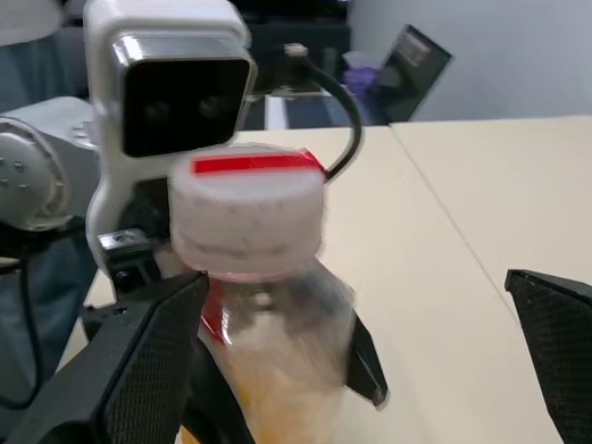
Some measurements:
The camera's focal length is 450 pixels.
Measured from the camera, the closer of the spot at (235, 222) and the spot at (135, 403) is the spot at (135, 403).
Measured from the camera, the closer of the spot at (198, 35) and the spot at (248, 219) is the spot at (248, 219).
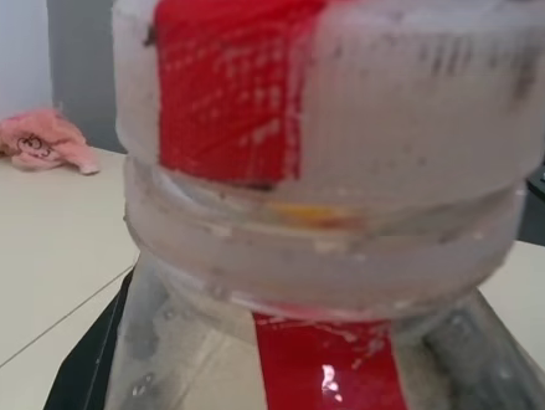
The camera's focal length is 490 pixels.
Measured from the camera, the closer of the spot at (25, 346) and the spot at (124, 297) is the spot at (124, 297).
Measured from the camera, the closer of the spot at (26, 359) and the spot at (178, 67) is the spot at (178, 67).
